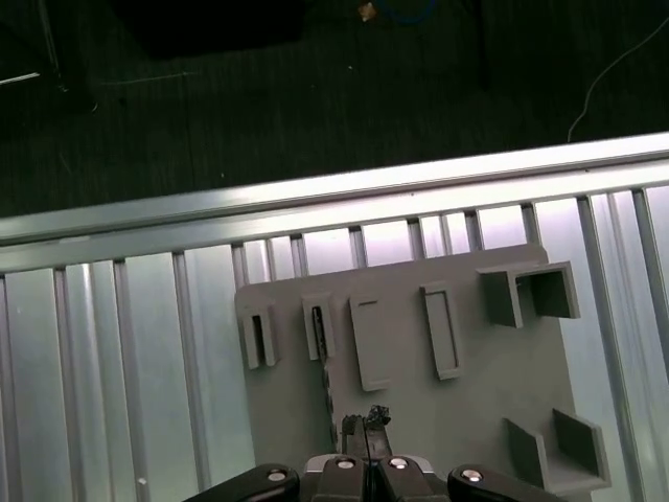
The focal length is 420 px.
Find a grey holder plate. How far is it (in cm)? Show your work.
Pixel: (450, 340)
Edge pixels: (251, 413), (567, 367)
Span in the image = √((567 − 251)² + (413 − 367)²) = 319 px
True span ≈ 20.6 cm
Distance from the camera = focal length × true span ÷ span in the image = 420 × 20.6 ÷ 319 = 27.1 cm
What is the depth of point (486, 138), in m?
1.102
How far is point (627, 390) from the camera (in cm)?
27.4
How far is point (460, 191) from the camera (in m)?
0.282
